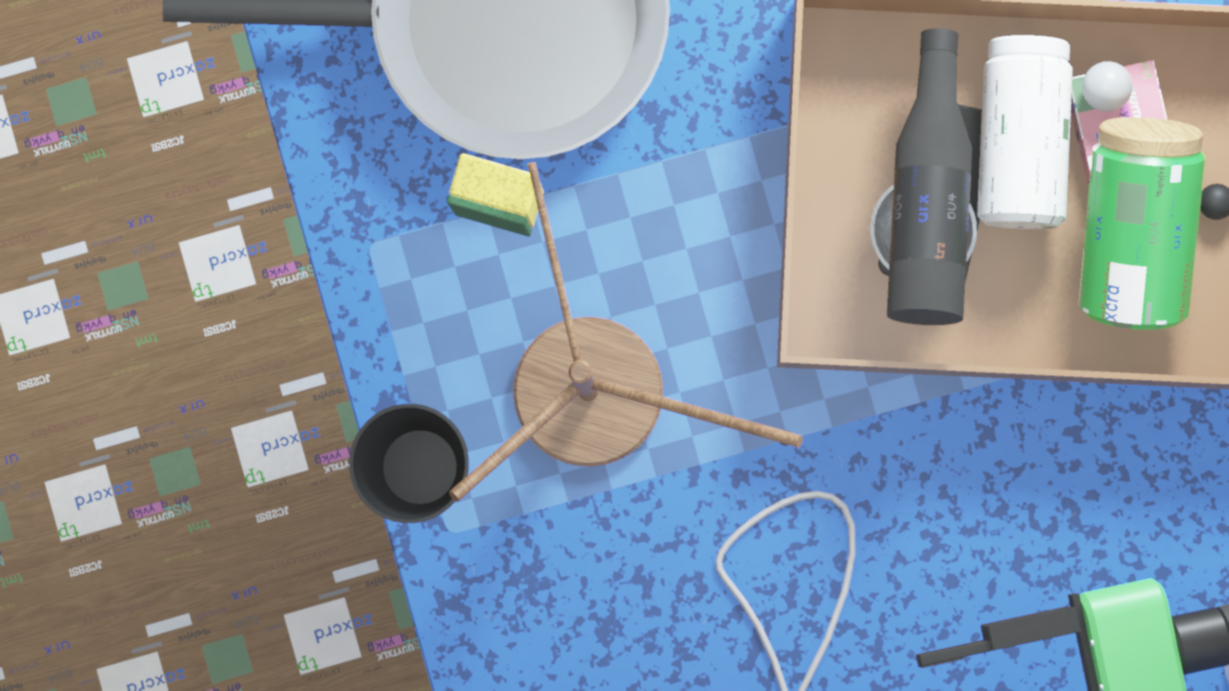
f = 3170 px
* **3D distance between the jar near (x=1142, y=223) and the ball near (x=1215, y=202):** 0.11 m
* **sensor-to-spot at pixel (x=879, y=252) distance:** 2.55 m
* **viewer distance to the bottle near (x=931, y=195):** 2.47 m
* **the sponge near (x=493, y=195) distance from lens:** 2.26 m
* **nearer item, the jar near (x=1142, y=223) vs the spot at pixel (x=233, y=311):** The jar near (x=1142, y=223)
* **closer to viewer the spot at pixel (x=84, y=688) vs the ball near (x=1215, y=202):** The ball near (x=1215, y=202)
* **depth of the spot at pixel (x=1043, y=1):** 2.52 m
